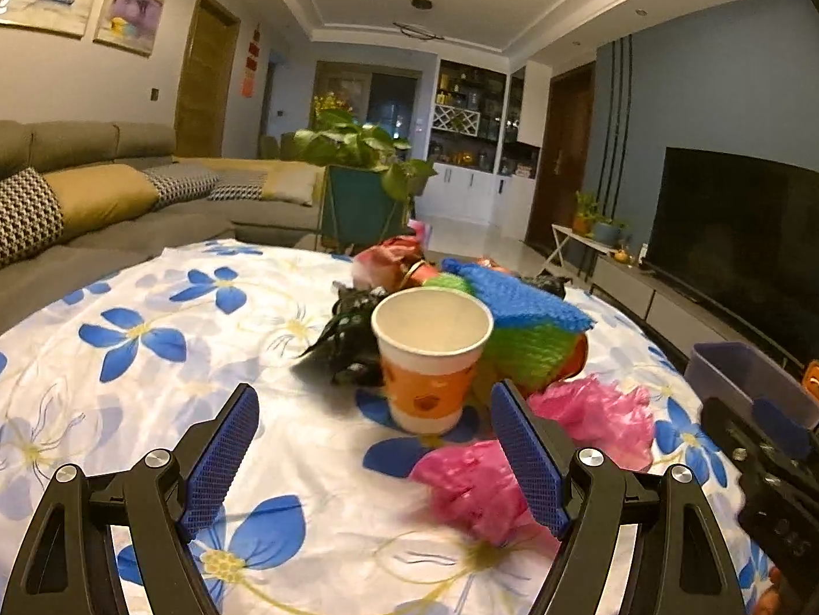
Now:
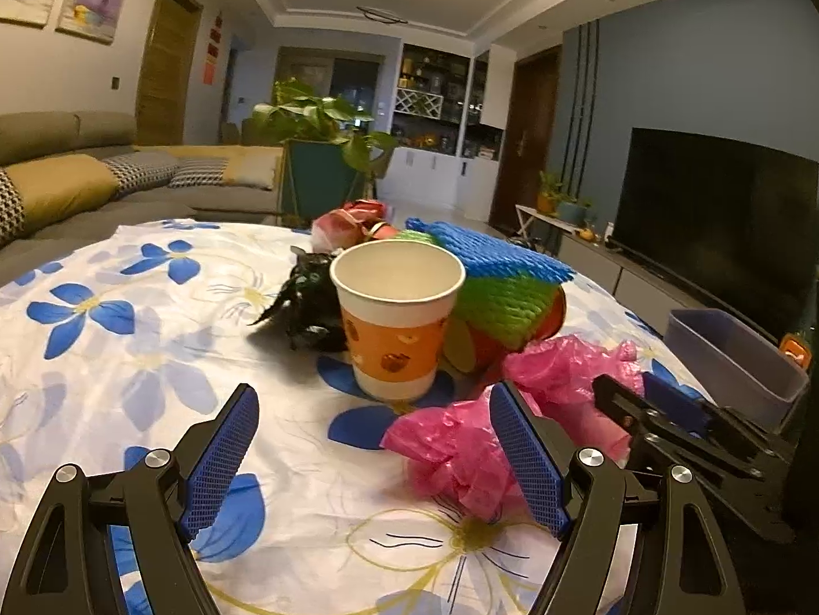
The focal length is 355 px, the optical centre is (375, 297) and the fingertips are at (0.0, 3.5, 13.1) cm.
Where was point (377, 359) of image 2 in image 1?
[410, 398]
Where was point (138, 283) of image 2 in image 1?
[187, 311]
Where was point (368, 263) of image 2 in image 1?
[405, 313]
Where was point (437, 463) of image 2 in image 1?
[457, 493]
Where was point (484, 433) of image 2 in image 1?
[497, 472]
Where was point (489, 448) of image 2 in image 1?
[501, 485]
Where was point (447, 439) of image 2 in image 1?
[466, 474]
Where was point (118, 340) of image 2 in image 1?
[170, 367]
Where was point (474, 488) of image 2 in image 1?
[486, 515]
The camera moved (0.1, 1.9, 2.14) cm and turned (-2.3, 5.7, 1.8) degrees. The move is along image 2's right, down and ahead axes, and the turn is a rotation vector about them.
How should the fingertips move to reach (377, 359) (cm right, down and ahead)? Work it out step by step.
Same point in image 1: (410, 398)
Lens distortion: too large to triangulate
Estimated depth ≈ 18.7 cm
Right of the camera = (x - centre x) · depth / focal length = (377 - 375) · 18.7 / 355 = 0.1 cm
Down from the camera = (y - centre y) · depth / focal length = (359 - 297) · 18.7 / 355 = 3.3 cm
From the fingertips = (right, down, depth) - fingertips = (0.1, 3.3, 18.7) - (0.0, 3.5, 13.1) = (0.1, -0.2, 5.6) cm
Would the fingertips close on that exact spot? no
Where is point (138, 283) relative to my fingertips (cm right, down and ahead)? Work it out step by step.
Same point in image 1: (187, 311)
Lens distortion: too large to triangulate
Estimated depth ≈ 24.6 cm
Right of the camera ≈ -19.7 cm
Down from the camera ≈ -1.2 cm
From the fingertips = (right, down, depth) - fingertips = (-19.7, -1.2, 24.6) - (0.0, 3.5, 13.1) = (-19.7, -4.7, 11.5) cm
Would the fingertips close on that exact spot? no
